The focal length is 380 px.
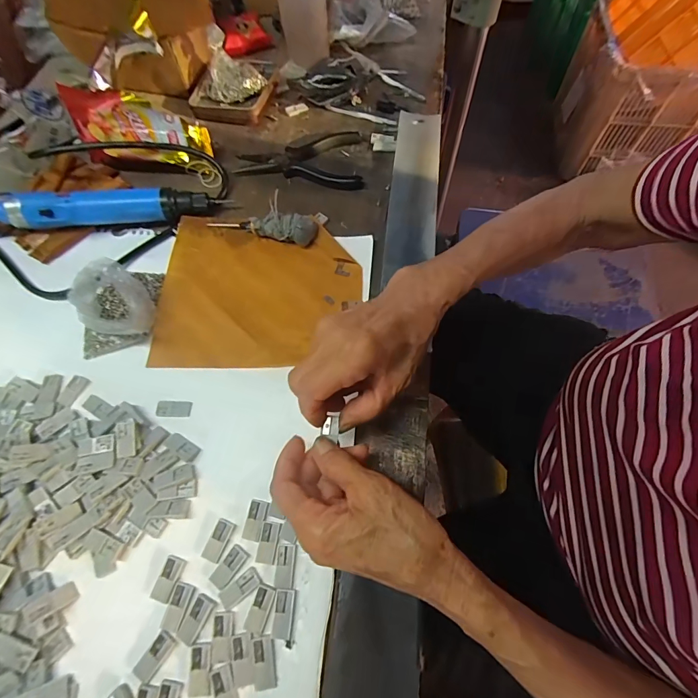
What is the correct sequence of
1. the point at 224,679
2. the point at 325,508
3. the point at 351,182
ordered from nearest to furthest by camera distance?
the point at 325,508 → the point at 224,679 → the point at 351,182

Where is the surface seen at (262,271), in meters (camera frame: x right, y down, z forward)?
(-0.089, -0.080, 0.389)

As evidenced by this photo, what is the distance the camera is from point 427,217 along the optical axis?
0.41m

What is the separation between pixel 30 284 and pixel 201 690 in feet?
1.31

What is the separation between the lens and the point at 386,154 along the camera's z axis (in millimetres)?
465

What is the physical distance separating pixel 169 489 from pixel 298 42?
24.17 inches

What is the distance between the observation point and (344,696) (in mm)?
231

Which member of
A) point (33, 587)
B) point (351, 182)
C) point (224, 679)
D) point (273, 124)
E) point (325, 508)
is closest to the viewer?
point (325, 508)

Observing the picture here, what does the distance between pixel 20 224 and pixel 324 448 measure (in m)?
0.41

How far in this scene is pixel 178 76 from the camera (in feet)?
1.68

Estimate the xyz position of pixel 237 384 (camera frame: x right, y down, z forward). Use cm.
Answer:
(-9.9, 3.1, 33.5)

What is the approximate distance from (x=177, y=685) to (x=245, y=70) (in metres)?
0.64

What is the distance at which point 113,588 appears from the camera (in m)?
0.27

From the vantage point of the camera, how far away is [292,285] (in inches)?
14.99

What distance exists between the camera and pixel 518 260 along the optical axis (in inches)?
12.18

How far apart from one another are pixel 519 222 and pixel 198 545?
353 millimetres

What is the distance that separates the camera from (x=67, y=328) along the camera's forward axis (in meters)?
0.37

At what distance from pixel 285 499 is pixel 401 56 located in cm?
63.5

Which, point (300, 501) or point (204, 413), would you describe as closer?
point (300, 501)

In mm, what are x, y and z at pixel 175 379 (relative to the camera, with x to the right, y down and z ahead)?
(-156, 27, 340)

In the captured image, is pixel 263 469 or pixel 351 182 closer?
pixel 263 469

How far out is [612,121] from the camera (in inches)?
45.00

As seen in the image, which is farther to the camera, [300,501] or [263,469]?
[263,469]
